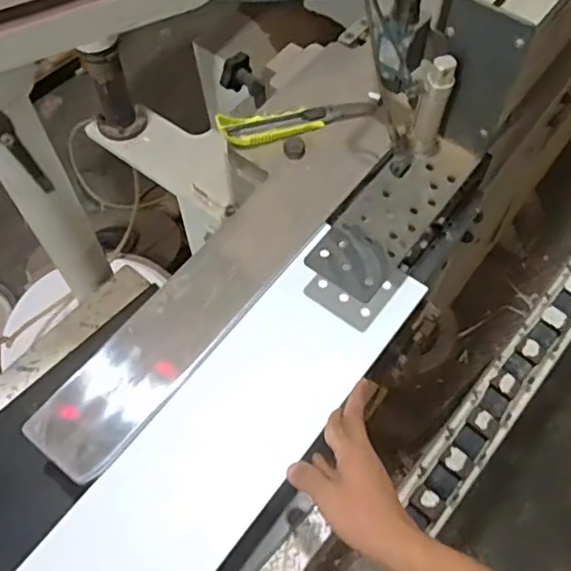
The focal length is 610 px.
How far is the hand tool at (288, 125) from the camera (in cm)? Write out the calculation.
Edge pixels: (216, 128), (377, 110)
Actual size across the view: about 20.3 cm
Size in the image = sqrt((377 - 216)^2 + (128 - 110)^2) = 162 px
Distance = focal length * actual size / size in the image = 610 * 20.3 / 162 = 76.4 cm
